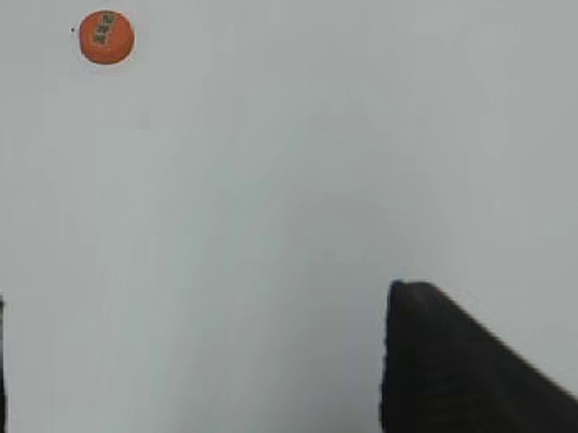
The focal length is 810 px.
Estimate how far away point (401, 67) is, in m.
0.445
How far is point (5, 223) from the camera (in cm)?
40.2
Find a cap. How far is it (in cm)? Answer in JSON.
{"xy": [105, 35], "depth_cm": 43.8}
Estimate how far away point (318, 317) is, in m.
0.380
